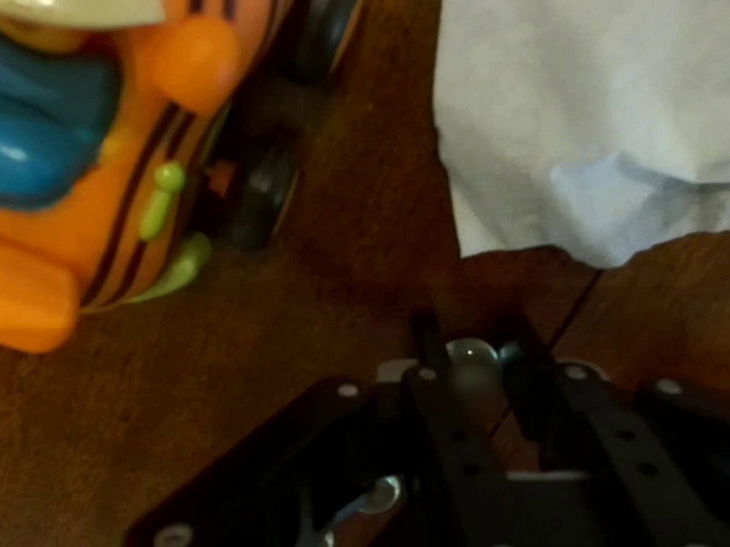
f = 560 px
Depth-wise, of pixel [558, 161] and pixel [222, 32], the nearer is pixel [222, 32].
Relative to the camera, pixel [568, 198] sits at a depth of 0.14 m.
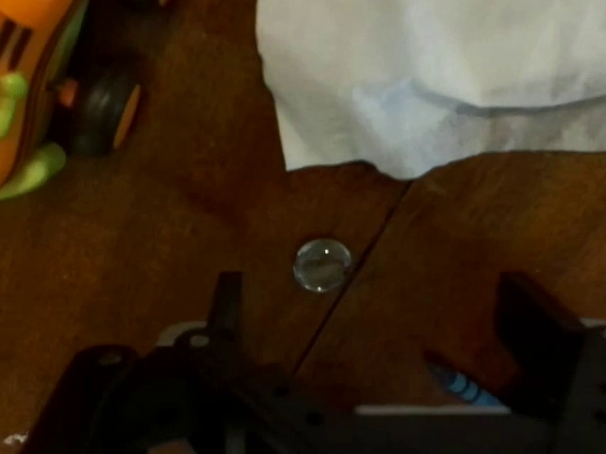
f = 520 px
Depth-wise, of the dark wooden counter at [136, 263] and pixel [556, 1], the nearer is pixel [556, 1].
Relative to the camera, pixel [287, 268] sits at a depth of 0.19 m.
